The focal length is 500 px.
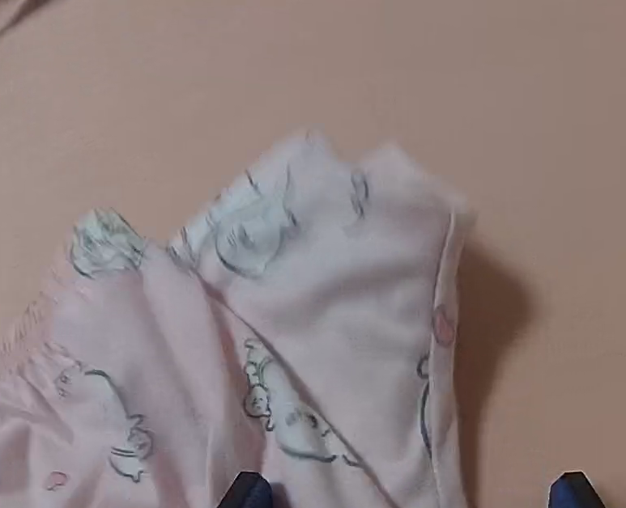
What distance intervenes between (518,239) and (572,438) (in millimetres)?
84

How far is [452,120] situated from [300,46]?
0.122 m

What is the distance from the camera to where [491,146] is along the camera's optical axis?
22.6 centimetres

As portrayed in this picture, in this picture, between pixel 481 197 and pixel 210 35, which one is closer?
pixel 481 197

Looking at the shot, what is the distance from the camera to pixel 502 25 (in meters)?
0.287

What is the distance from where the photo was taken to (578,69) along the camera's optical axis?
237 mm

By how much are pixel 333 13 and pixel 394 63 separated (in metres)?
0.072

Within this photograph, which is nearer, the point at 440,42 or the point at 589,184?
the point at 589,184

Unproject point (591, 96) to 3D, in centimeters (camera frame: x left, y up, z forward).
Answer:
(-13.6, 8.7, 22.1)

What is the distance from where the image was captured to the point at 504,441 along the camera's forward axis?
147mm

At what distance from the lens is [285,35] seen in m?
0.318

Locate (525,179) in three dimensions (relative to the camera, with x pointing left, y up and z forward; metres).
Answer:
(-0.091, 0.035, 0.205)

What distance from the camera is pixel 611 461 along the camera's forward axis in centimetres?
12.6

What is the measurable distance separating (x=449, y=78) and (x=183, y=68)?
0.171 m

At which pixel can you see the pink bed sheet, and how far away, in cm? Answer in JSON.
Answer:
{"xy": [496, 70], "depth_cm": 26.0}

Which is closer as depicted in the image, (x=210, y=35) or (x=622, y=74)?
(x=622, y=74)

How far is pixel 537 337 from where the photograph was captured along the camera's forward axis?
16.2cm

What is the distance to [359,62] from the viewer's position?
0.969 ft
